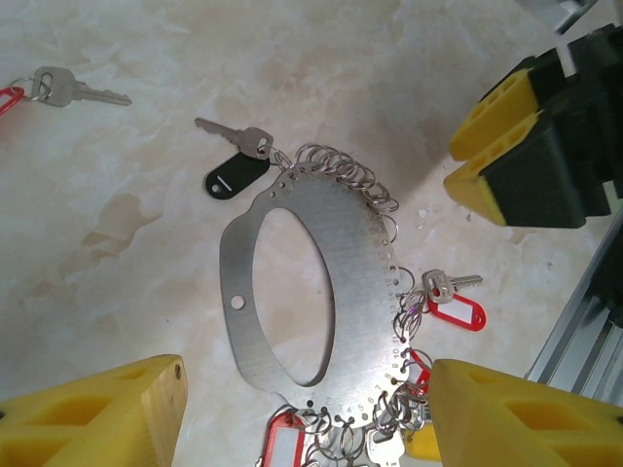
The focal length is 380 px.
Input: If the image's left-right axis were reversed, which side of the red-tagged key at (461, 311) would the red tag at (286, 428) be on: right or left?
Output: right
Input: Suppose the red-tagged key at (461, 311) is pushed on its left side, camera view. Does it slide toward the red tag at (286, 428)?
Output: no
